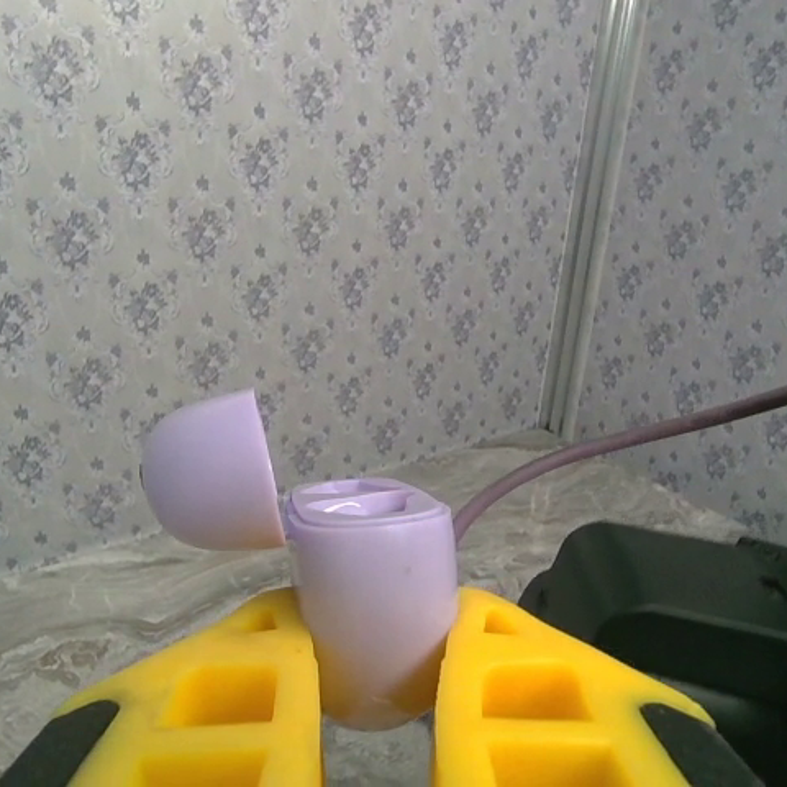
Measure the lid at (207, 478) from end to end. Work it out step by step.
Actual size ≈ 1.8 cm
Edge pixels: (192, 406), (222, 549)
Size in pixels = sqrt((222 - 192)^2 + (549 - 406)^2) = 146 px
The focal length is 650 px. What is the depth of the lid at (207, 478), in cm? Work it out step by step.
Depth = focal length * actual size / size in pixels = 650 * 1.8 / 146 = 8.0 cm
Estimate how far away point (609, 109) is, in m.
0.829
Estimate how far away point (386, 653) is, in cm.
7.4
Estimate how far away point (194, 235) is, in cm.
60.4
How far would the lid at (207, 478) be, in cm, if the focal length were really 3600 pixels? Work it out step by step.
Depth = focal length * actual size / size in pixels = 3600 * 1.8 / 146 = 44.4 cm
